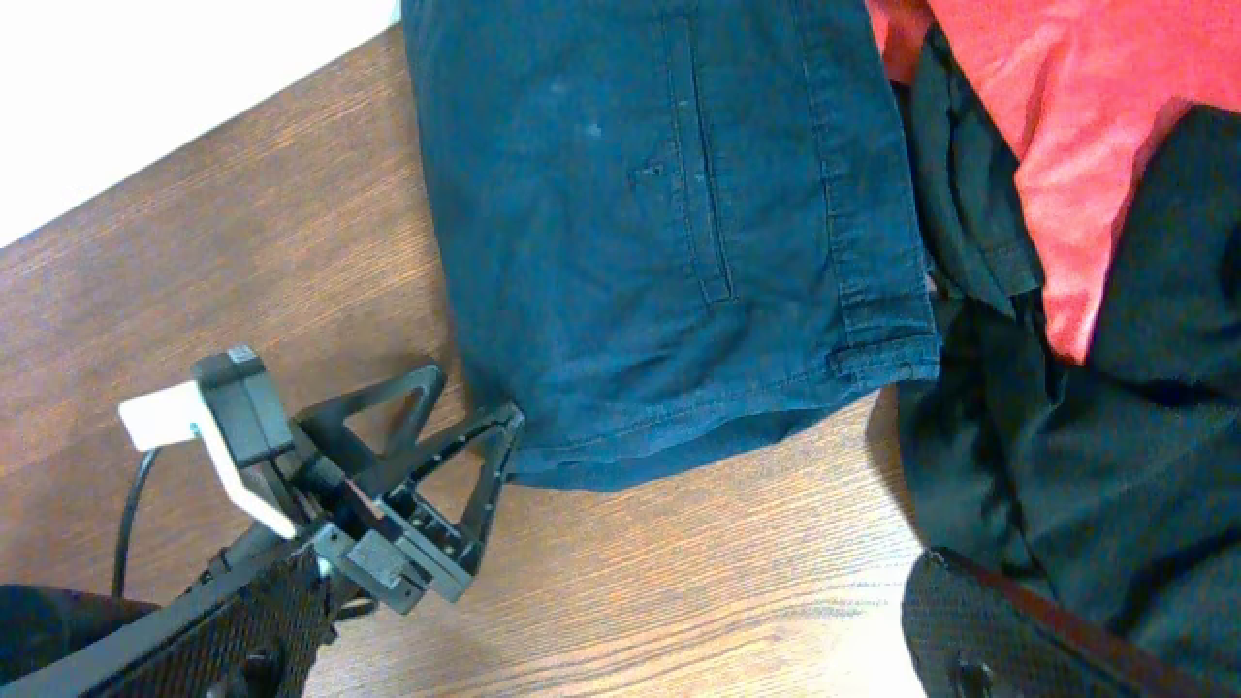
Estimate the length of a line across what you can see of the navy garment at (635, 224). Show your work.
Physical size ≈ 23.6 cm
Edges: (442, 256), (909, 180)
Size in the image = sqrt((909 - 442)^2 + (256 - 180)^2) = 473 px
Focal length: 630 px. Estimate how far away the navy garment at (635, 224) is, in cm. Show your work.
Distance from the camera = focal length * physical size / size in the image = 630 * 23.6 / 473 = 31.4 cm
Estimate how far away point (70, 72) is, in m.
0.323
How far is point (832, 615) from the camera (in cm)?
34.5
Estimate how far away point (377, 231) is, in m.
0.393
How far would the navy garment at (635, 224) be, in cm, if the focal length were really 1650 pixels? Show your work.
Distance from the camera = focal length * physical size / size in the image = 1650 * 23.6 / 473 = 82.3 cm
